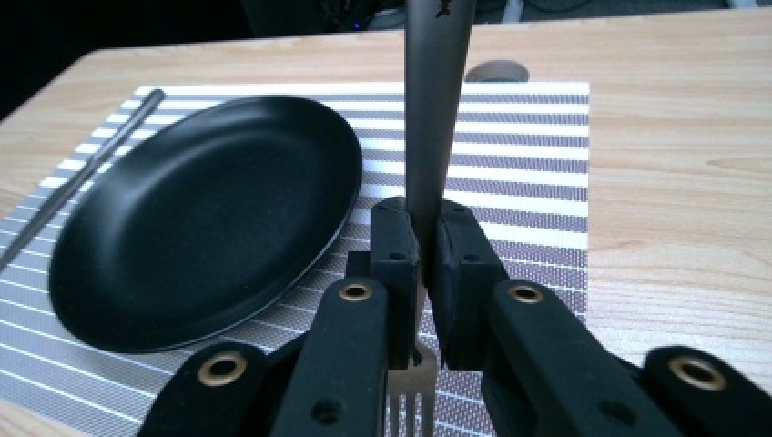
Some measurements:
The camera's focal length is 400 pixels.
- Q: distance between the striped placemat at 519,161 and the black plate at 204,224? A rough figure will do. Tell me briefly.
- About 0.22 m, straight-line.
